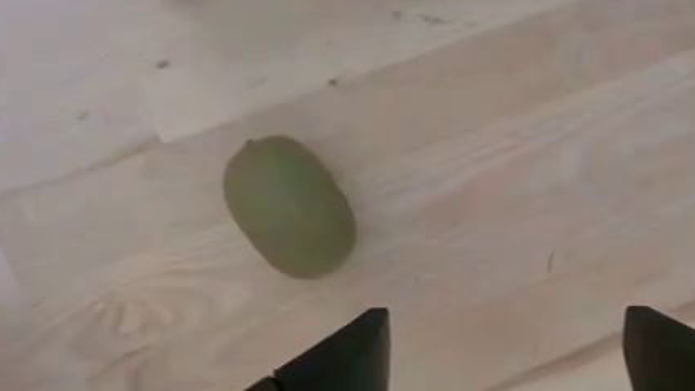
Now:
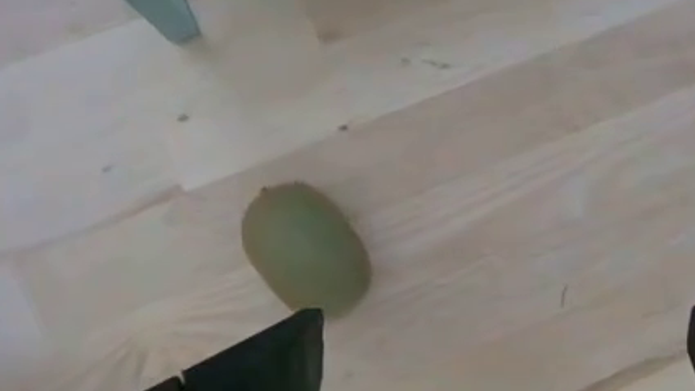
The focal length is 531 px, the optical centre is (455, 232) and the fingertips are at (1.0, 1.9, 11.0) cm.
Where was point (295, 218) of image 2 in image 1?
[280, 174]
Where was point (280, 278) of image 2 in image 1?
[264, 237]
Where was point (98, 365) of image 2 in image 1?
[76, 317]
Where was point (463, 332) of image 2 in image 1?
[450, 295]
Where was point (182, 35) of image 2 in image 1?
out of view
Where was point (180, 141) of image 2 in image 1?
[159, 89]
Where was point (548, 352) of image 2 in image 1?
[535, 317]
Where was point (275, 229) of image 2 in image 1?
[259, 186]
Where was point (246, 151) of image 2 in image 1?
[228, 102]
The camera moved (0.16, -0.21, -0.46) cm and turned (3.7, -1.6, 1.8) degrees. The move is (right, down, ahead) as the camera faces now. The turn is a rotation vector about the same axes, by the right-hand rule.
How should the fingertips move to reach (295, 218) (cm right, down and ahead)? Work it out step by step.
Same point in image 1: (280, 174)
Lens distortion: small
Without the rotation = (280, 174) rotated by (-3.7, 1.6, -1.8) degrees = (296, 214)
Parallax in y = 214 - 218 = -4 px, too small to triangulate
Depth by eye ~ 24.7 cm
Right of the camera = (x - centre x) * depth / focal length = (295 - 455) * 24.7 / 531 = -7.4 cm
Down from the camera = (y - centre y) * depth / focal length = (218 - 232) * 24.7 / 531 = -0.7 cm
Offset = (right, down, depth) - fingertips = (-7.4, -0.7, 24.7) - (1.0, 1.9, 11.0) = (-8.4, -2.6, 13.7) cm
Between the fingers? no
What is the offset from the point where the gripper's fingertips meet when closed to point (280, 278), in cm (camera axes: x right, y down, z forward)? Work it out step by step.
Same point in image 1: (264, 237)
Lens distortion: small
Without the rotation = (264, 237) rotated by (-3.7, 1.6, -1.8) degrees = (281, 277)
Parallax in x = 281 - 280 = 1 px, too small to triangulate
Depth by eye ~ 24.5 cm
Right of the camera = (x - centre x) * depth / focal length = (280 - 455) * 24.5 / 531 = -8.1 cm
Down from the camera = (y - centre y) * depth / focal length = (278 - 232) * 24.5 / 531 = 2.1 cm
Offset = (right, down, depth) - fingertips = (-8.1, 2.1, 24.5) - (1.0, 1.9, 11.0) = (-9.1, 0.2, 13.5) cm
Between the fingers? no
